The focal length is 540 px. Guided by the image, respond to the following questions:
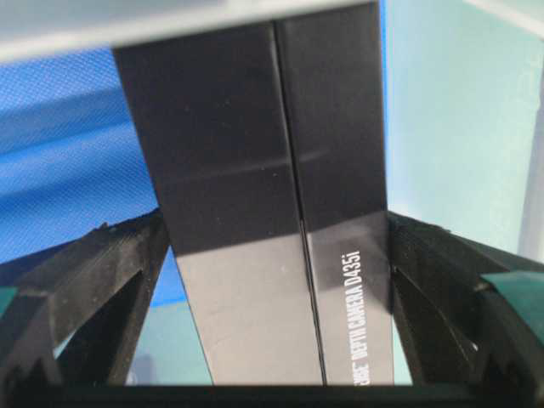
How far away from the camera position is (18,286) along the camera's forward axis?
9.8 centimetres

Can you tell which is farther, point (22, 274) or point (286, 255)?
point (286, 255)

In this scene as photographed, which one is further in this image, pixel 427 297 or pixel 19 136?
pixel 19 136

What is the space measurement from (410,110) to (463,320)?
0.477 feet

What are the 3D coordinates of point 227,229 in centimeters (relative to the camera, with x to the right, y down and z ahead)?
(-0.8, 0.7, 12.5)

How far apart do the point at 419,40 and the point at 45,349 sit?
18.1 centimetres

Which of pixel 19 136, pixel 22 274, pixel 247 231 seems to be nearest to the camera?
pixel 22 274

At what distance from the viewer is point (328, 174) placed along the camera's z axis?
0.12m

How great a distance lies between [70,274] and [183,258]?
2.9cm

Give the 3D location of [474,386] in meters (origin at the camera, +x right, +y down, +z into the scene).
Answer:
(0.037, 0.032, 0.093)

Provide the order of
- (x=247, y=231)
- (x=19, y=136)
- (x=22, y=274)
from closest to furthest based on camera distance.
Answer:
(x=22, y=274), (x=247, y=231), (x=19, y=136)

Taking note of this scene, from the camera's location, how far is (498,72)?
0.23 metres

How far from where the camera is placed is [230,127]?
114 mm

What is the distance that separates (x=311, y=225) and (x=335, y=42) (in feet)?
0.14

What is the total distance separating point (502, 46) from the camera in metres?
0.22

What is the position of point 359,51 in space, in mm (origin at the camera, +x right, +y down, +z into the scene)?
(19, -30, 110)

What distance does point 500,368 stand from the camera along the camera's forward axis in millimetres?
88

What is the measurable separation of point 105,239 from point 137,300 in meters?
0.02

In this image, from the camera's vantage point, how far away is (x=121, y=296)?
14.0cm

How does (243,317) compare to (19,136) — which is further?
(19,136)

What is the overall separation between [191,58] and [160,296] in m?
0.16

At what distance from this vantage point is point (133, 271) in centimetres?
13.5

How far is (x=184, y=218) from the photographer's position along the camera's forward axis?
122 mm
